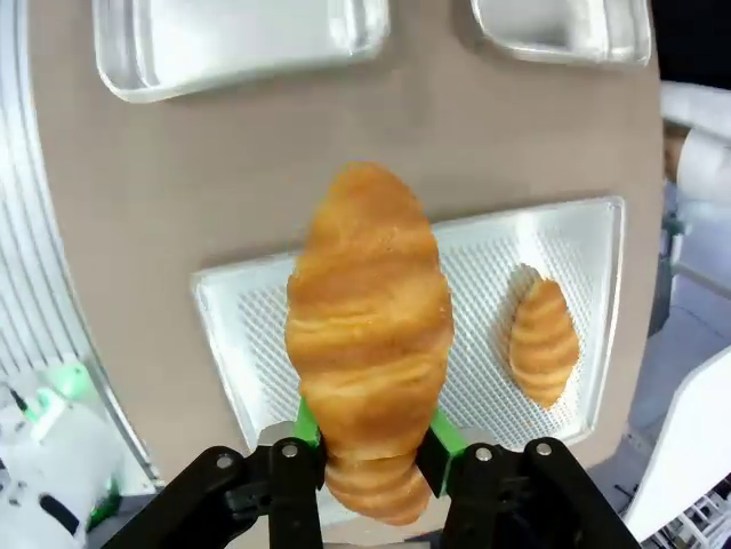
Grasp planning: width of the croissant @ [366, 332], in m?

0.047 m wide.

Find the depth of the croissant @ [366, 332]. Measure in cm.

Its depth is about 10.9 cm.

